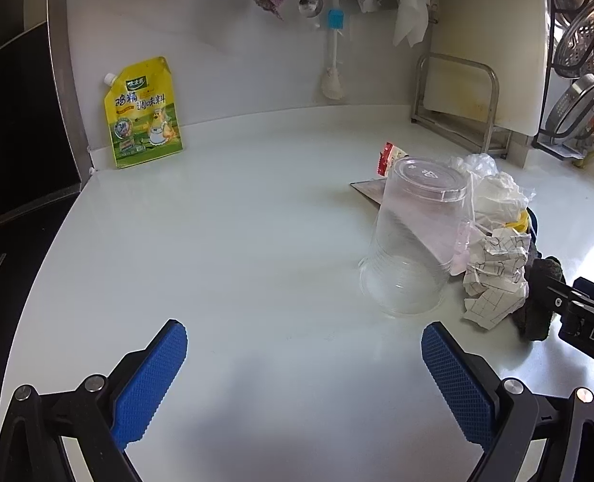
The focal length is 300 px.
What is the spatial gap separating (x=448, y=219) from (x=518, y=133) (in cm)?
45.7

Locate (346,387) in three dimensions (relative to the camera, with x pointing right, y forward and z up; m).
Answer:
(0.029, 0.154, -0.086)

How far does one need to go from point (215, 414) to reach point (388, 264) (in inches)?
5.66

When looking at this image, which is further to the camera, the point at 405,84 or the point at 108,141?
the point at 405,84

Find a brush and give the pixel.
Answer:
[333, 49]

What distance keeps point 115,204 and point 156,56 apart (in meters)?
0.264

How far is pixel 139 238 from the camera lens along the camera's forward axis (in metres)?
0.274

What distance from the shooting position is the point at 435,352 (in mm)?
96

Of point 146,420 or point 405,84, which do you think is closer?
point 146,420

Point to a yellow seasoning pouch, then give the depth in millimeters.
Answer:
[142, 113], 412 millimeters

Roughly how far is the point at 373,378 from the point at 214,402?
9.5 centimetres

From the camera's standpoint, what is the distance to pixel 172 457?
11.7 cm

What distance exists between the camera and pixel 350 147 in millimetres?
448

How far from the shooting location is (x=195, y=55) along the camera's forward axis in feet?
1.324

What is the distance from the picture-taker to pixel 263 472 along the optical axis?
0.378ft

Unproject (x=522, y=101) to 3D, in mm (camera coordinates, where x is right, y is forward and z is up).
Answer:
(350, 316, 219)

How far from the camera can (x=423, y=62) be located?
491 mm

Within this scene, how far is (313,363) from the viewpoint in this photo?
16.8cm

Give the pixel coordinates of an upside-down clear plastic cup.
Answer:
(415, 240)

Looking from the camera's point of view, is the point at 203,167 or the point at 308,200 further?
the point at 203,167

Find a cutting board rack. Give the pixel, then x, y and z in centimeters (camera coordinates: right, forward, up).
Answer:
[493, 102], at (32.0, 36.1, 22.7)
